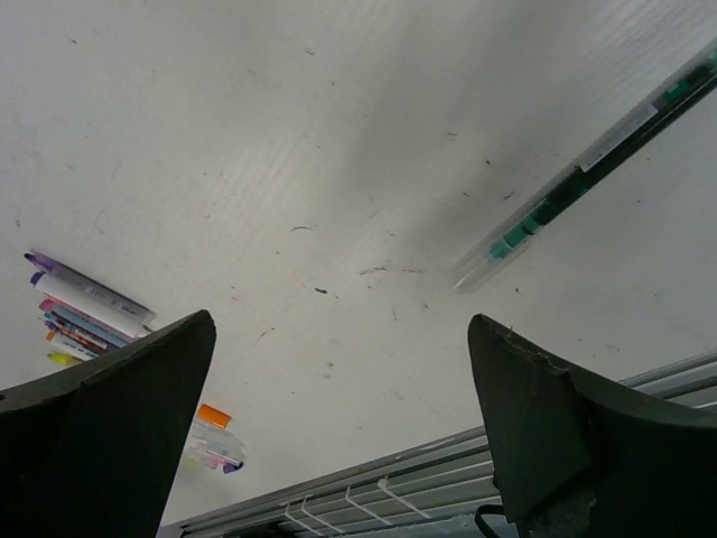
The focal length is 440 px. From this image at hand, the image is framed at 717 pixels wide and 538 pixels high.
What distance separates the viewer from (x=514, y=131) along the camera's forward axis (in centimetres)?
17.3

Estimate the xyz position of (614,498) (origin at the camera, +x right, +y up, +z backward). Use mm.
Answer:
(41, -36, -70)

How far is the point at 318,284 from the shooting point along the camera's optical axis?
264 mm

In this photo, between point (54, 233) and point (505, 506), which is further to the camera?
point (54, 233)

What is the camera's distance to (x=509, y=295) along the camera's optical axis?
0.744 feet

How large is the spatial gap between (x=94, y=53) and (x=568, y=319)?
267 mm

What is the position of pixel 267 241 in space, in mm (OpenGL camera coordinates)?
(-53, 20, -253)

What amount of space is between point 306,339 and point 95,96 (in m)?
0.19

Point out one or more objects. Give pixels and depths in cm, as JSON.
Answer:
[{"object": "green pen", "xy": [583, 185], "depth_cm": 17.2}]

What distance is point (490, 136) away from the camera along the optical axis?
0.579 feet

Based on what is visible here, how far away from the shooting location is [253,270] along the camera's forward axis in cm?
27.3

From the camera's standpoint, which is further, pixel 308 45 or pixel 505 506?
pixel 308 45

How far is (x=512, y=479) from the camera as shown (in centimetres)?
11.3

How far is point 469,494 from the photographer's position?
1.290 ft

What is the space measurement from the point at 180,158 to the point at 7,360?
445 millimetres

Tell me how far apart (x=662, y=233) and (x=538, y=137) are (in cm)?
6.8

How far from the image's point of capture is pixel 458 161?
0.19 m

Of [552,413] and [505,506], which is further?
[505,506]
